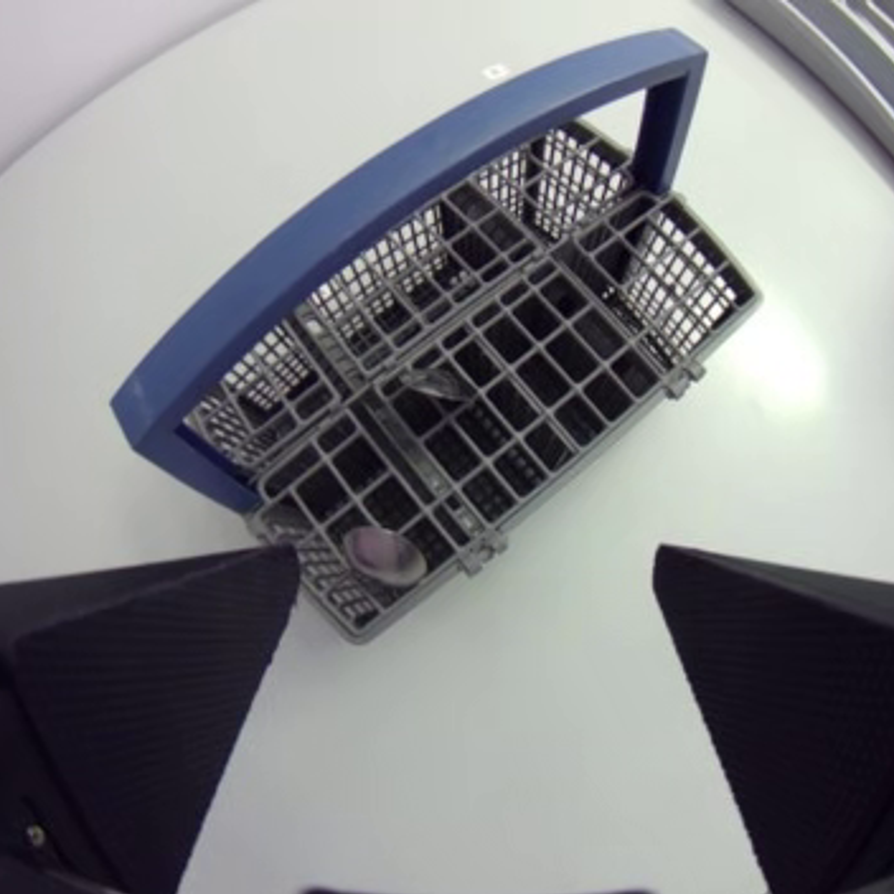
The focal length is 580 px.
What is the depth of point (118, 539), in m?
0.318
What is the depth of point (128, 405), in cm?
12.2
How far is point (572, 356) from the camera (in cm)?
22.1
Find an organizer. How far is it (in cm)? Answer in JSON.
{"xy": [496, 293], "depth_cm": 21.9}
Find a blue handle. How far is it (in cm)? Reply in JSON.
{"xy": [648, 62], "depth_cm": 14.1}
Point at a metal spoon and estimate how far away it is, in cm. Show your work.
Pixel: (384, 557)
Opposite edges: (347, 536), (426, 576)
Span in pixels = sqrt((426 - 347)^2 + (576 - 536)^2) = 89 px
Physical span ≈ 2.9 cm
Depth = focal length * physical span / span in pixels = 580 * 2.9 / 89 = 18.9 cm
